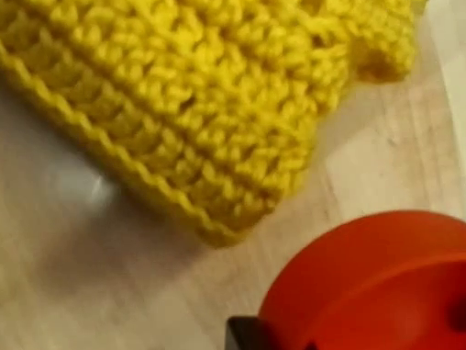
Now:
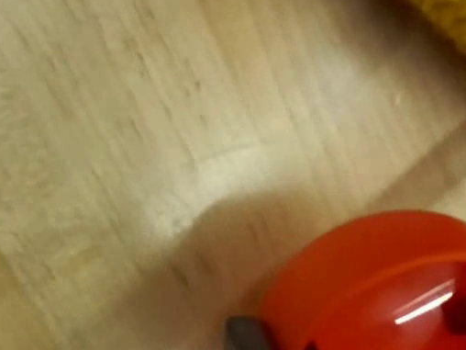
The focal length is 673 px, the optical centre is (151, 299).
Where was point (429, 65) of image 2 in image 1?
[83, 149]
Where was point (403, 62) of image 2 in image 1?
[56, 144]
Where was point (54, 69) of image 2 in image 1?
out of view
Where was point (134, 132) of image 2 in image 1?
out of view
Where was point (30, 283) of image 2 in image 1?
out of view
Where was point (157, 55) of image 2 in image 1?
out of view
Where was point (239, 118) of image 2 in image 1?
out of view
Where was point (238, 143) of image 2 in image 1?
out of view
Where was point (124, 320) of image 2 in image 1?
out of view
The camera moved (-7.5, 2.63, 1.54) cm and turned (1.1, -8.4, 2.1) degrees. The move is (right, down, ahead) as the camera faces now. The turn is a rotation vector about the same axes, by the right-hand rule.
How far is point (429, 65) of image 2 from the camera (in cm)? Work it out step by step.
In image 1: (83, 149)
Lens distortion: small
With the camera's turn undone = (83, 149) rotated by (-1.1, 8.4, -2.1) degrees = (177, 164)
Parallax in x = 177 - 429 = -252 px
Pixels from centre = 177 - 151 = 26 px
Depth = (focal length * move right - pixels from centre * move ahead) / parallax = (673 * (-7.5) - 26 * 1.54) / (-252) = (-5047.5 - 40.04) / (-252) = -5087.54 / (-252) = 20.2 cm
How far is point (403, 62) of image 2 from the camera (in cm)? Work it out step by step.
In image 1: (56, 144)
Lens distortion: small
With the camera's turn undone = (56, 144) rotated by (-1.1, 8.4, -2.1) degrees = (150, 161)
Parallax in x = 150 - 403 = -253 px
Pixels from centre = 150 - 151 = -1 px
Depth = (focal length * move right - pixels from centre * move ahead) / parallax = (673 * (-7.5) - (-1) * 1.54) / (-253) = (-5047.5 - (-1.54)) / (-253) = -5045.96 / (-253) = 19.9 cm
